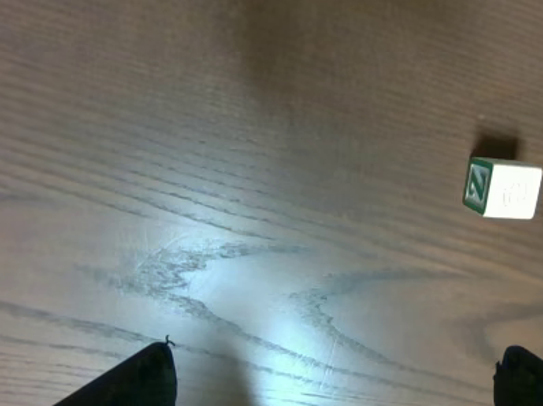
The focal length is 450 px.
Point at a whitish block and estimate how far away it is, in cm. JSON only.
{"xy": [502, 183], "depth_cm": 23.9}
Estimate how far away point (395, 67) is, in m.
0.248
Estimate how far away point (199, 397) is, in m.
0.277
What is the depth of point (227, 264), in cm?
25.9
